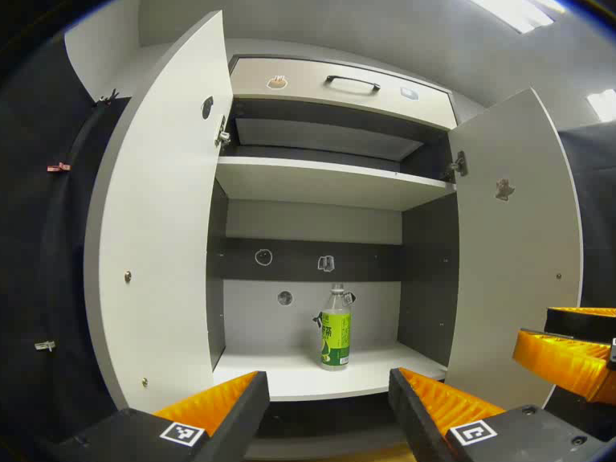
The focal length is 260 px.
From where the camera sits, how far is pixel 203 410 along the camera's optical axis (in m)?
0.089

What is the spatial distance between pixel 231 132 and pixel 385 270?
1.878 feet

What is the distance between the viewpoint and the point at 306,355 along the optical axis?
22.78 inches

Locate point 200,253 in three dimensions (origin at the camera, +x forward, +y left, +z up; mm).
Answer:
(343, 154, -34)

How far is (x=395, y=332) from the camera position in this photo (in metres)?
0.675

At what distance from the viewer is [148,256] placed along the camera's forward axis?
19.7 centimetres

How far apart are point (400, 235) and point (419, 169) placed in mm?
223

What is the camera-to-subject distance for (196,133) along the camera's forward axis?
28.7cm

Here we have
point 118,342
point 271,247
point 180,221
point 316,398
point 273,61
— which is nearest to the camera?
point 118,342

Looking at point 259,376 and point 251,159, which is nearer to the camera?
point 259,376

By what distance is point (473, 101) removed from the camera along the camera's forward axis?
50.61 inches

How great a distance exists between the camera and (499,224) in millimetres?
346

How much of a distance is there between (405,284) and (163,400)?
0.659 metres

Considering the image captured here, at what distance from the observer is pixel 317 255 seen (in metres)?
0.670

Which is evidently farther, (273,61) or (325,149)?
(325,149)

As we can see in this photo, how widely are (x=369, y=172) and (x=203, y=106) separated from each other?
314 mm

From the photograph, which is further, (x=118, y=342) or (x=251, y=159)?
(x=251, y=159)

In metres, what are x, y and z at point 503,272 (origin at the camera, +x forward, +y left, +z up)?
(0.325, -0.318, -0.071)

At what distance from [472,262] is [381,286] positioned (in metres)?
0.318

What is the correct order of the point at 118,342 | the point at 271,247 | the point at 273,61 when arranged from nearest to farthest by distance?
the point at 118,342 → the point at 273,61 → the point at 271,247

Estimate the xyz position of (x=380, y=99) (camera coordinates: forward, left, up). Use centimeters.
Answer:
(47.6, -14.8, 32.9)

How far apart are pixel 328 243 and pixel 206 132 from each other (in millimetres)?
455

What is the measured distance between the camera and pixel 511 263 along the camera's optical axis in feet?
1.025
